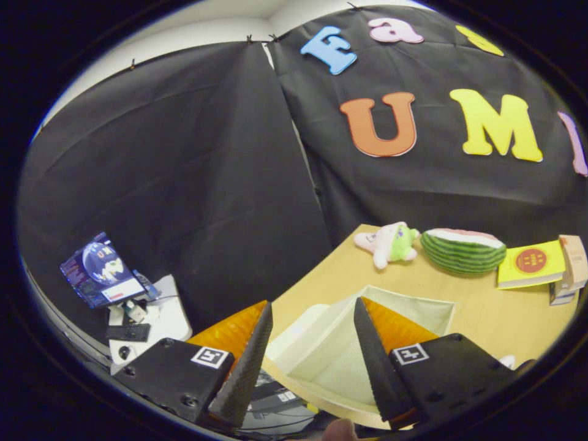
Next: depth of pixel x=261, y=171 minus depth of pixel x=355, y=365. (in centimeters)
~58.2 cm
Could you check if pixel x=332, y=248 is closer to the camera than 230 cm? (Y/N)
Y
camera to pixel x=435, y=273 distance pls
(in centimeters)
~51.1 cm
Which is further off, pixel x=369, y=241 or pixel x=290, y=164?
pixel x=290, y=164
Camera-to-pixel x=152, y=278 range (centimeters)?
~71.2 cm
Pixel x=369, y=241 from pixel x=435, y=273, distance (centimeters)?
~27.9 cm
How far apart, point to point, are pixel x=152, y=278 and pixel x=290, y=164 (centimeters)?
~90.4 cm
